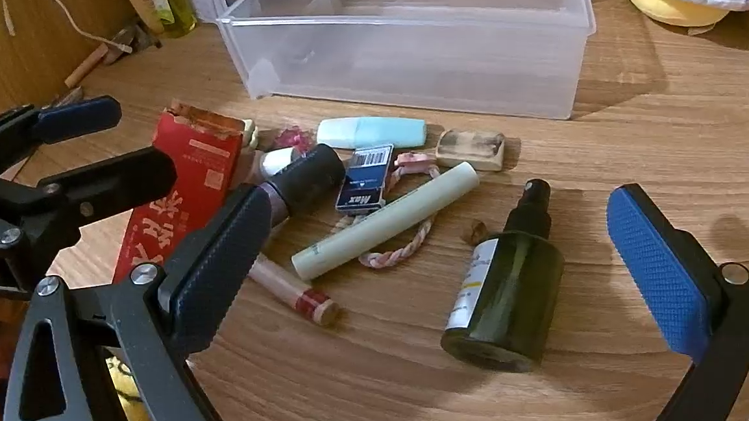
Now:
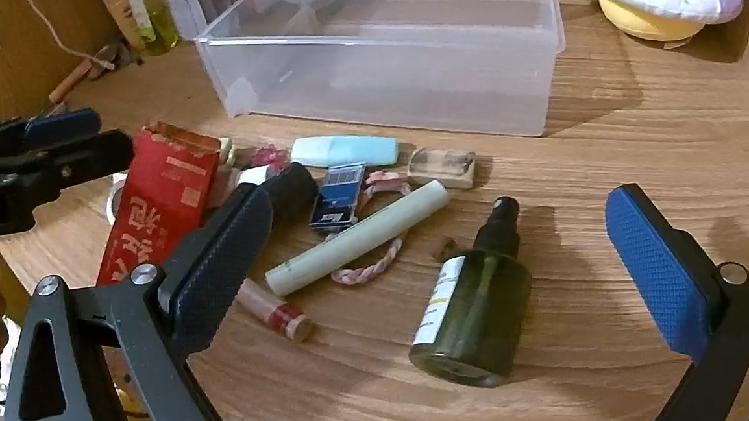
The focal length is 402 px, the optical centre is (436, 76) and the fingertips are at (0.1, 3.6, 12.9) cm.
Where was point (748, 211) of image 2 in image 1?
out of view
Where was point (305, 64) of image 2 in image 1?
[327, 45]
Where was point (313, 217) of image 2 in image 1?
[340, 200]
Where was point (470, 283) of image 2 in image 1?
[503, 266]
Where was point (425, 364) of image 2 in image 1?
[456, 349]
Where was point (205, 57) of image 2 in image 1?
[226, 38]
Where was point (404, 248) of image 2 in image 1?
[432, 231]
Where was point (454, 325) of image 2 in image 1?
[487, 310]
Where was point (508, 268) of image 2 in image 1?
[539, 251]
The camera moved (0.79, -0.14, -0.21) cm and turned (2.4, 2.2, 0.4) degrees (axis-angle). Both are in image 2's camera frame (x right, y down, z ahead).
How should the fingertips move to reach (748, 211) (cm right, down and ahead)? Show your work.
Match in image 1: out of view, so can't triangulate
Depth by eye ≈ 18.5 cm
Right of the camera ≈ 19.6 cm
Down from the camera ≈ 8.5 cm
From the fingertips = (right, down, depth) - fingertips = (19.6, 8.5, 18.5) - (0.1, 3.6, 12.9) = (19.5, 4.9, 5.6) cm
Between the fingers? no
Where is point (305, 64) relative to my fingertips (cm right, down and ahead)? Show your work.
Match in image 1: (327, 45)
Lens distortion: small
Corrected for the turn = (327, 45) rotated by (-2.4, -2.2, -0.4) degrees = (310, 62)
Disparity in x = 310 - 305 = 5 px, too small to triangulate
Depth by eye ≈ 26.1 cm
Right of the camera ≈ -8.8 cm
Down from the camera ≈ -0.8 cm
From the fingertips = (right, down, depth) - fingertips = (-8.8, -0.8, 26.1) - (0.1, 3.6, 12.9) = (-8.9, -4.4, 13.2) cm
Between the fingers? no
